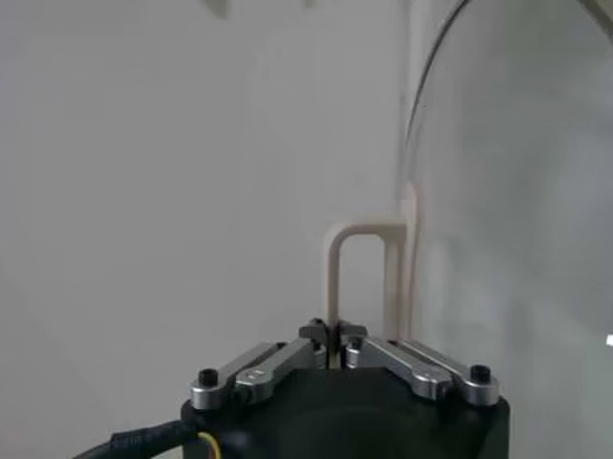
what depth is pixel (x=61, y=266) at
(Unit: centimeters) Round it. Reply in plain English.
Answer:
The estimated depth of pixel (x=61, y=266) from the camera is 63 cm.
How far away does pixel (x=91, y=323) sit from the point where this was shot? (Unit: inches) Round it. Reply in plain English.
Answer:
From where the picture was taken, pixel (x=91, y=323) is about 25 in away.
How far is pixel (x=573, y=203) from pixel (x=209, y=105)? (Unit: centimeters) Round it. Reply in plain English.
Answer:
Taking depth into account, pixel (x=573, y=203) and pixel (x=209, y=105) are 49 cm apart.
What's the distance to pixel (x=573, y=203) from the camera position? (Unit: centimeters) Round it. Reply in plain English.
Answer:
From the viewpoint of this photo, pixel (x=573, y=203) is 21 cm away.
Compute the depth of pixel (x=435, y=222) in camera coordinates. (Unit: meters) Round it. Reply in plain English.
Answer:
The range from the camera to pixel (x=435, y=222) is 0.43 m.
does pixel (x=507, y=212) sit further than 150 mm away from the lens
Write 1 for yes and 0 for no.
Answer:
1
